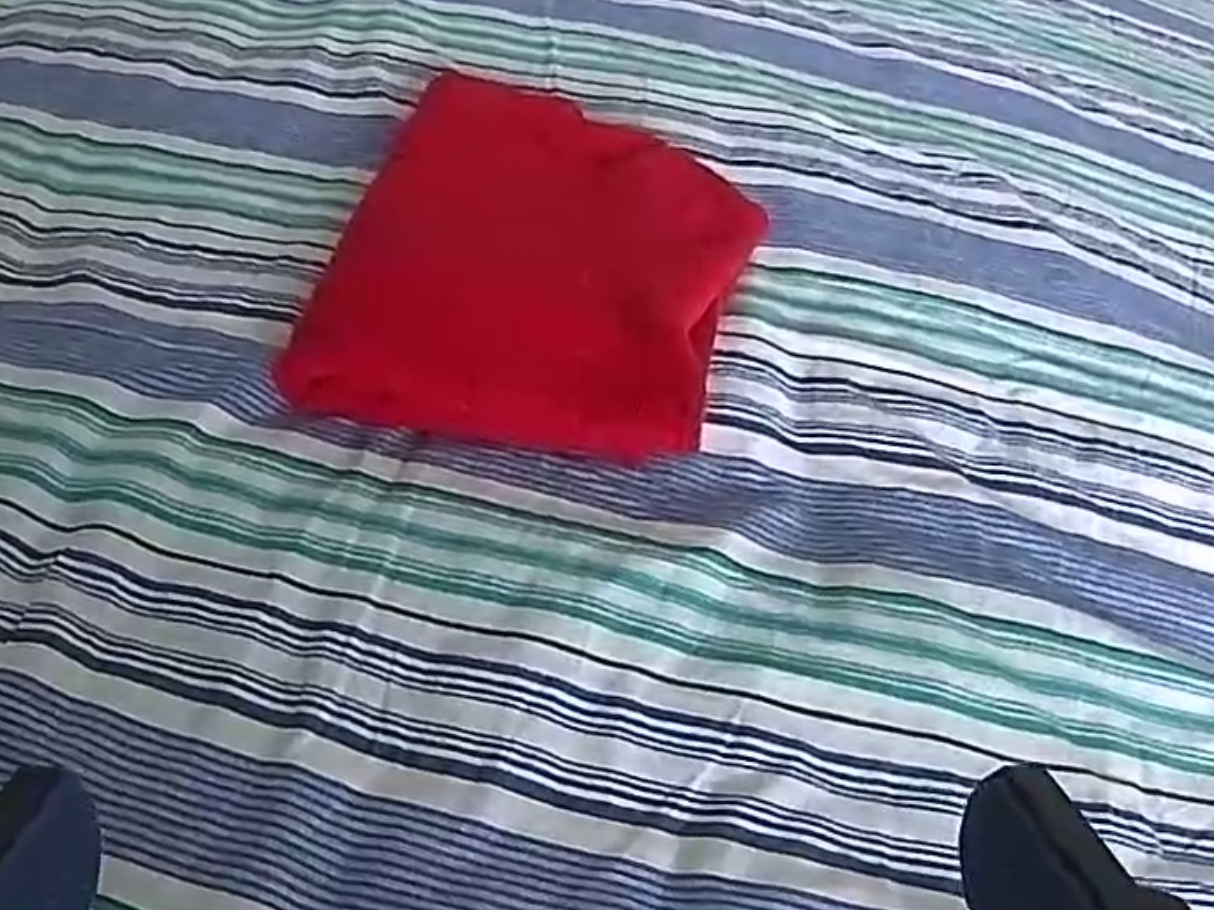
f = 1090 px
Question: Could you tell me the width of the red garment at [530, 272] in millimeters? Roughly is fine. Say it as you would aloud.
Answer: One hundred seventy-nine millimetres

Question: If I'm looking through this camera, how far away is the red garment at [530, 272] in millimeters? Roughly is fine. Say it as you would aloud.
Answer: Four hundred eighty-two millimetres

